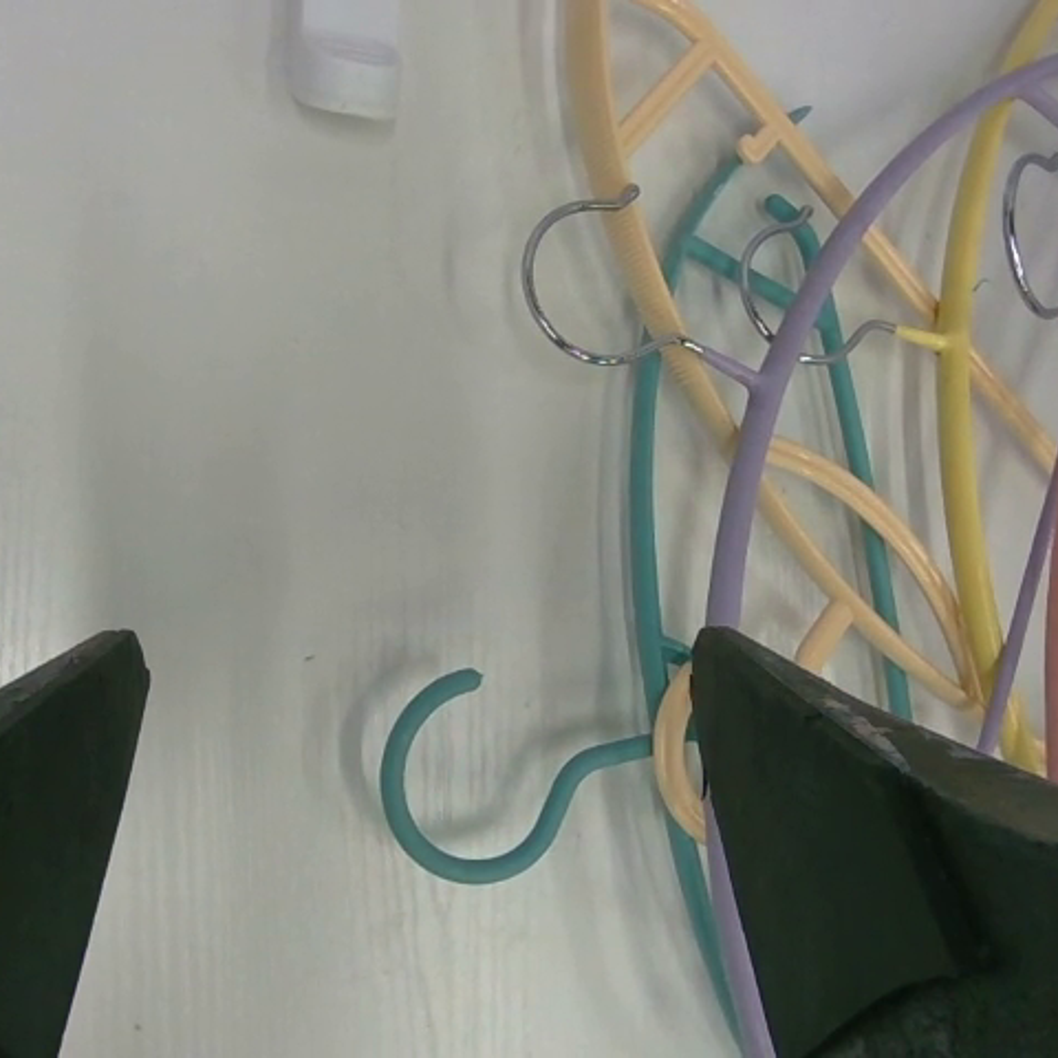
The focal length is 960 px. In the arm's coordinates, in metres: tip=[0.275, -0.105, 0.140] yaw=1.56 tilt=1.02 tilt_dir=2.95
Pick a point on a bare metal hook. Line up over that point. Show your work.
Bare metal hook: pixel (1032, 159)
Going straight down, the gripper lands at: (296, 645)
Error right in the image ≈ 0.275 m
Error up in the image ≈ 0.178 m
Image right, in the arm's axes = (cos(yaw), sin(yaw)) = (cos(1.56), sin(1.56)) = (0.011, 1.000)
Image up, in the arm's axes = (-sin(yaw), cos(yaw)) = (-1.000, 0.011)
Move = error right · image right + error up · image up = 0.275 · (0.011, 1.000) + 0.178 · (-1.000, 0.011) = (-0.175, 0.277) m
Target = tip + move = (0.275, -0.105) + (-0.175, 0.277) = (0.100, 0.172) m
Length of the move = √((-0.175)² + 0.277²) = 0.328 m
Lined up already (within 0.02 m)? 0.328 ≥ 0.02, so no
